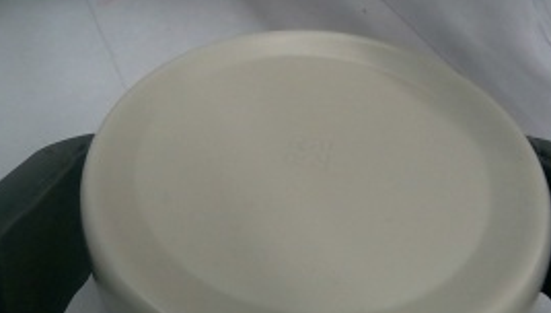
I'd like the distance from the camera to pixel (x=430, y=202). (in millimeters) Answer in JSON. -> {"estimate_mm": 70}
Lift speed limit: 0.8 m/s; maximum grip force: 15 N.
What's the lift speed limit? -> 0.8 m/s
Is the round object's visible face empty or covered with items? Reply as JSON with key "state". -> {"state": "empty"}
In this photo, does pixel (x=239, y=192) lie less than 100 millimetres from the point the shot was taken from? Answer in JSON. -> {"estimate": true}
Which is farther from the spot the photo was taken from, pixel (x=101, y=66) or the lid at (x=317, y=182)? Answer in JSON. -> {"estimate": "pixel (x=101, y=66)"}
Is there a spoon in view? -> No, there isn't.
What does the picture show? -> A close view of a smooth, round, cream-coloured object with faint marks near its middle, set between dark gripper fingers over a pale surface.
